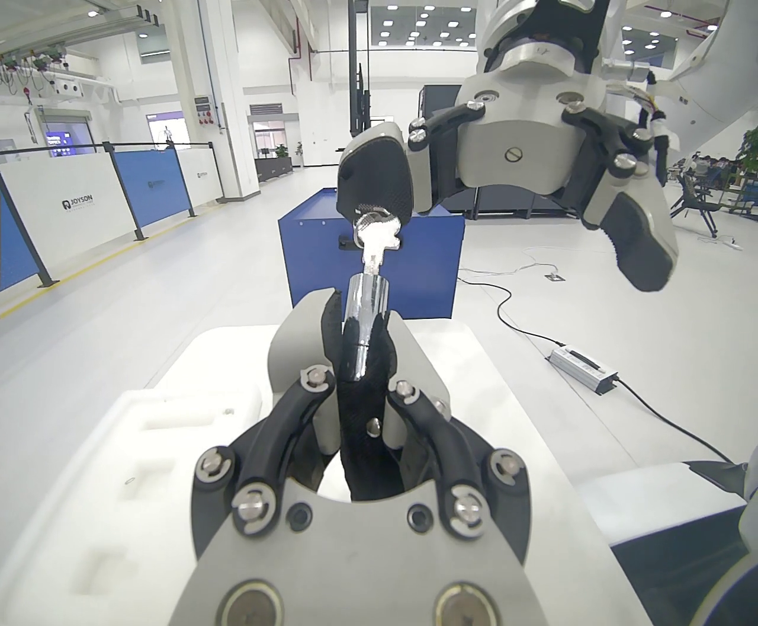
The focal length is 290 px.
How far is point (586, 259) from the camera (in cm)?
268.7
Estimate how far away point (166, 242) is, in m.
3.59
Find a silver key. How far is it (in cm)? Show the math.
Location: (377, 229)
Opposite edges: (355, 241), (398, 241)
Apparent size = 398 - 355 = 43 px
Real size: about 2.2 cm
Distance from the camera = focal length * real size / apparent size = 290 * 2.2 / 43 = 14.8 cm
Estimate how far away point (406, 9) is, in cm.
477.0
